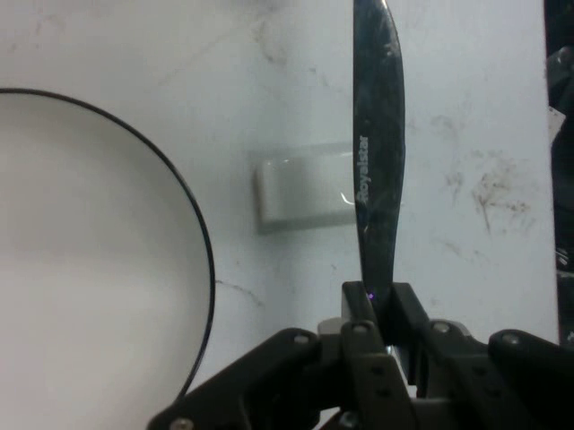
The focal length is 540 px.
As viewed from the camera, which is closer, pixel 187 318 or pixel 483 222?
pixel 187 318

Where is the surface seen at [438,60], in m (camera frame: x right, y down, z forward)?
(0.080, -0.082, 0.290)

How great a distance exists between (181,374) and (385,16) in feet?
0.605

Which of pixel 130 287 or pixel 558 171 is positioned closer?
pixel 130 287

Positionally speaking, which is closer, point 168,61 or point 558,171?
point 168,61

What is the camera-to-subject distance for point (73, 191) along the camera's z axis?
0.880 ft

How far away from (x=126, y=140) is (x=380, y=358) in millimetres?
191

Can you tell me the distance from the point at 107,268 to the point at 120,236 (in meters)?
0.017

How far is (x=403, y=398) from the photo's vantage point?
101mm

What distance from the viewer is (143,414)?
10.35 inches

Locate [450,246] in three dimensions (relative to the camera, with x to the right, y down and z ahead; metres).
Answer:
(0.085, 0.017, 0.284)

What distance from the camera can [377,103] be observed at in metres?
0.172

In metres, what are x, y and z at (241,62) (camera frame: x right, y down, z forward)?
(-0.024, -0.079, 0.281)

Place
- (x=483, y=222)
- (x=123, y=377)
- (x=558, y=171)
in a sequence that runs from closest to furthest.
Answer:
(x=123, y=377) → (x=483, y=222) → (x=558, y=171)

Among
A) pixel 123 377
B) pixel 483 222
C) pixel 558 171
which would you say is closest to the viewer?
pixel 123 377

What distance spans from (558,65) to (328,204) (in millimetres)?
462

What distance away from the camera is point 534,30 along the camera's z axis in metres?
0.294

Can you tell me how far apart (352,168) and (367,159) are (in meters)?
0.092

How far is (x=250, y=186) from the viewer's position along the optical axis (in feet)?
0.911

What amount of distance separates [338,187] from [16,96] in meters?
0.161

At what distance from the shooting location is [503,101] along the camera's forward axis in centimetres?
29.1

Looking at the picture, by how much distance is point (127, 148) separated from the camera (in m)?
0.267

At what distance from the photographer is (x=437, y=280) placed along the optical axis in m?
0.283
